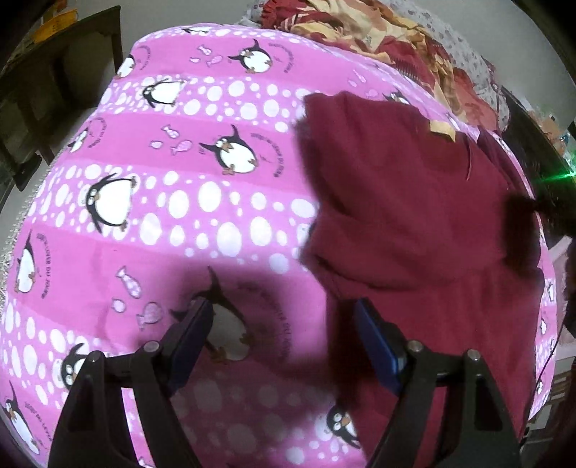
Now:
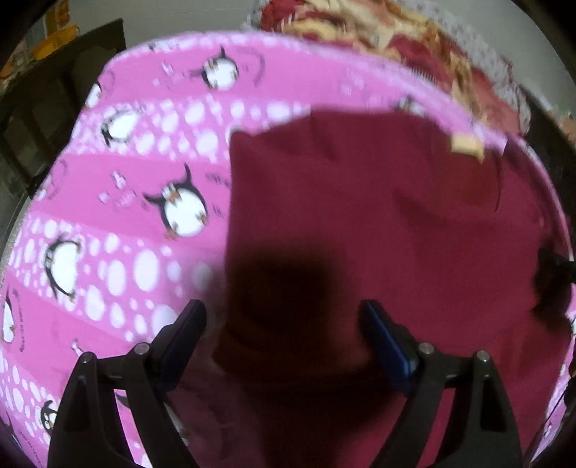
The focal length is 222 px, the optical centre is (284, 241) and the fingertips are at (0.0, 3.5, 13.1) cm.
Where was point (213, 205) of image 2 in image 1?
[260, 154]
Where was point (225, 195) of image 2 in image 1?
[268, 149]
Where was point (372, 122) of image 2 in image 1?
[377, 106]
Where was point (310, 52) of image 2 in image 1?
[325, 51]
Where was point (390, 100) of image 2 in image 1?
[384, 93]
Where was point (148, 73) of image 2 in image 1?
[186, 52]
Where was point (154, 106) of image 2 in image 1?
[197, 78]
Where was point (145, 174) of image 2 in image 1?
[196, 129]
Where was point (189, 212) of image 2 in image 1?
[242, 158]
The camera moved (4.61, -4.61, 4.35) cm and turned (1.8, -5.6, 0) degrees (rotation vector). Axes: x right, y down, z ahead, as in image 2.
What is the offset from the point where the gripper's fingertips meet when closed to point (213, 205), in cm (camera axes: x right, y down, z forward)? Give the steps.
Match in image 1: (260, 154)
Lens distortion: small
With the camera's turn undone = (260, 154) rotated by (-1.8, 5.6, 0) degrees = (282, 162)
Parallax in x = 282 - 213 = 69 px
Pixels from centre = 282 - 284 = -2 px
Depth = (focal length * move right - pixels from centre * move ahead) / parallax = (222 * 4.61 - (-2) * 4.35) / 69 = (1023.42 - (-8.7)) / 69 = 1032.12 / 69 = 15.0 cm
Right of the camera ~ -5.0 cm
Down from the camera ~ -2.5 cm
Offset = (right, down, depth) - fingertips = (-5.0, -2.5, 15.0) - (0.0, 3.5, 13.1) = (-5.0, -6.0, 1.9) cm
Would the fingertips close on that exact spot? no
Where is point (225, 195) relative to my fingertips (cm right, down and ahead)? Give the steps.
Match in image 1: (268, 149)
Lens distortion: small
With the camera's turn undone = (268, 149) rotated by (-1.8, 5.6, 0) degrees = (290, 157)
Parallax in x = 290 - 225 = 65 px
Pixels from centre = 290 - 284 = 6 px
Depth = (focal length * move right - pixels from centre * move ahead) / parallax = (222 * 4.61 - 6 * 4.35) / 65 = (1023.42 - 26.1) / 65 = 997.32 / 65 = 15.3 cm
Right of the camera ~ -4.2 cm
Down from the camera ~ -3.3 cm
Offset = (right, down, depth) - fingertips = (-4.2, -3.3, 15.3) - (0.0, 3.5, 13.1) = (-4.2, -6.8, 2.2) cm
Would the fingertips close on that exact spot? no
